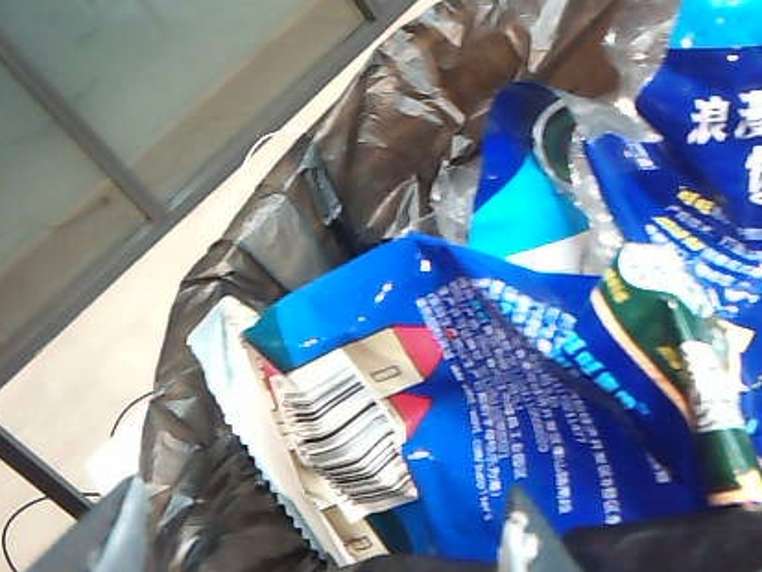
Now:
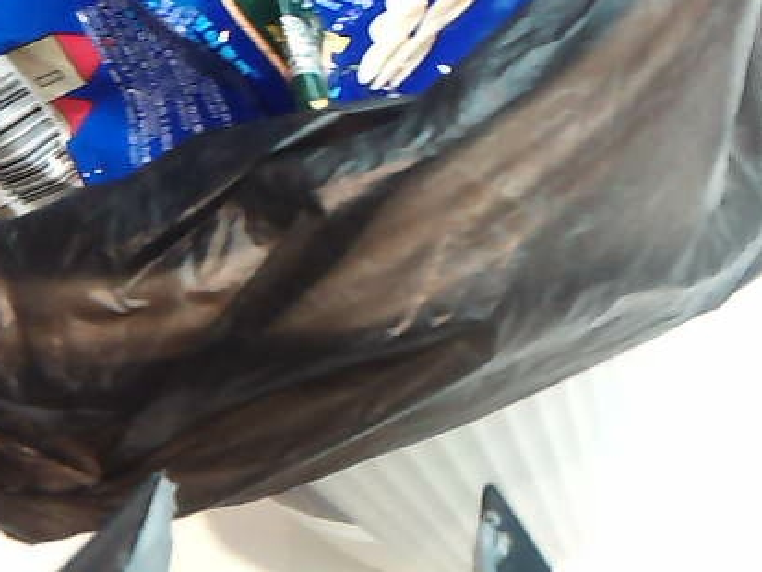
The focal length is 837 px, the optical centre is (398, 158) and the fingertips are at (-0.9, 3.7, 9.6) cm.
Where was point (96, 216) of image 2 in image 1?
out of view
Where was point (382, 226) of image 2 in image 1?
out of view
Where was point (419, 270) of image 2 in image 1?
out of view
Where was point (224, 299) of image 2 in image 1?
out of view
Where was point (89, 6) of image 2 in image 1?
[430, 294]
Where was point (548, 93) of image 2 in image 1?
out of view
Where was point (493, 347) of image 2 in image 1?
out of view
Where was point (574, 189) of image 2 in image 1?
out of view
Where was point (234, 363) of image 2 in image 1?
out of view
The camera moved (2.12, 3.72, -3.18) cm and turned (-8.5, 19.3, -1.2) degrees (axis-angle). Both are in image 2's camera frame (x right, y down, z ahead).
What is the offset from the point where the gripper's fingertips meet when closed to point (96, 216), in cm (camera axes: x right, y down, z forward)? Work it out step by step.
Match in image 1: out of view, so can't triangulate
Estimated depth ≈ 14.3 cm
Right of the camera = (x − centre x) × depth / focal length = (96 − 398) × 14.3 / 837 = -5.2 cm
Down from the camera = (y − centre y) × depth / focal length = (216 − 158) × 14.3 / 837 = 1.0 cm
From the fingertips = (right, down, depth) − fingertips = (-5.2, 1.0, 14.3) − (-0.9, 3.7, 9.6) = (-4.3, -2.7, 4.7) cm
Is that point where the fingertips would close? no
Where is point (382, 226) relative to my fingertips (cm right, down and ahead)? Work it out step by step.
Match in image 1: out of view, so can't triangulate
Estimated depth ≈ 13.1 cm
Right of the camera = (x − centre x) × depth / focal length = (382 − 398) × 13.1 / 837 = -0.3 cm
Down from the camera = (y − centre y) × depth / focal length = (226 − 158) × 13.1 / 837 = 1.1 cm
From the fingertips = (right, down, depth) − fingertips = (-0.3, 1.1, 13.1) − (-0.9, 3.7, 9.6) = (0.6, -2.6, 3.5) cm
Is that point where the fingertips would close? no
